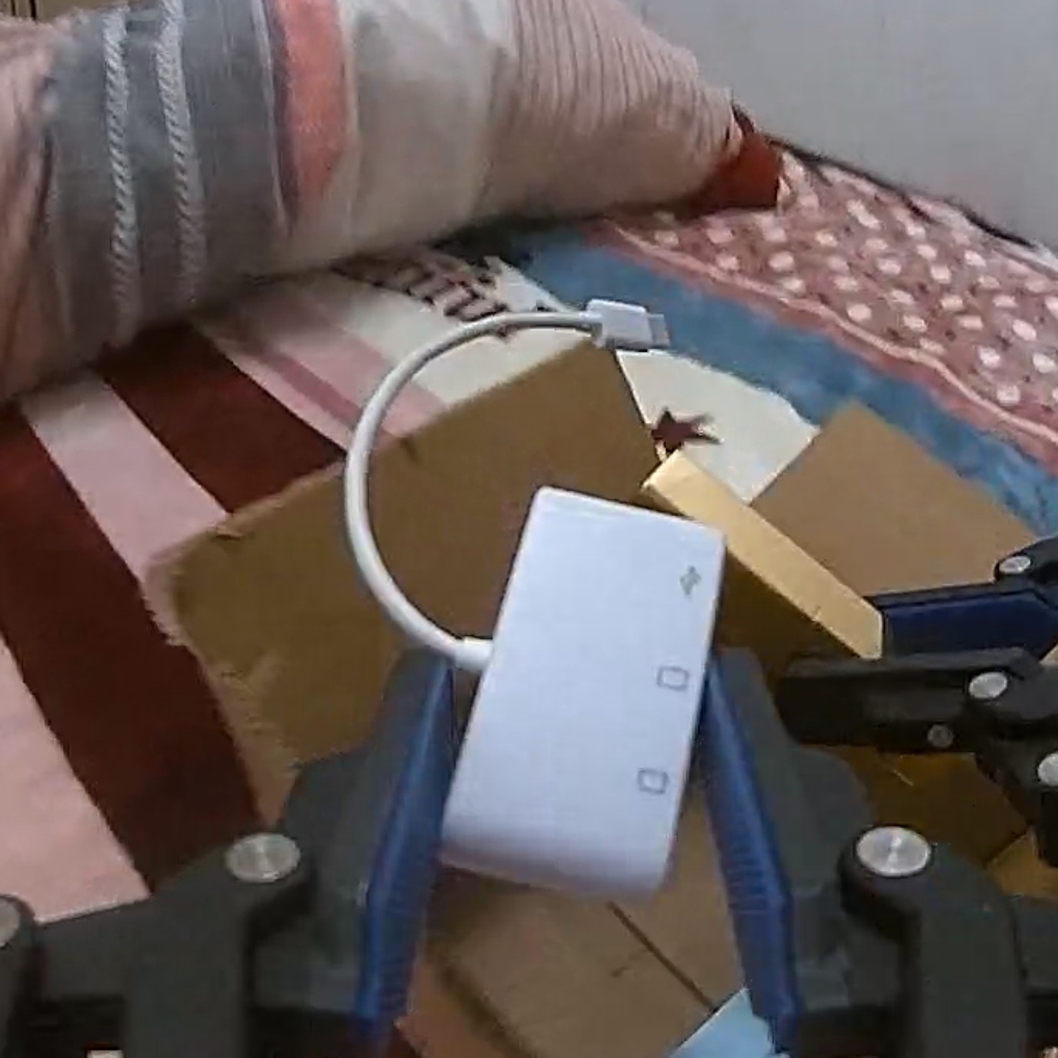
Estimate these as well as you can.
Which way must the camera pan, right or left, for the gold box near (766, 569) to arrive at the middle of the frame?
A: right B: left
A
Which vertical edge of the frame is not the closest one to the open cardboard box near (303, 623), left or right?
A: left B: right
B
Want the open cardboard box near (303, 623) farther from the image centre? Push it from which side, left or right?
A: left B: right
B
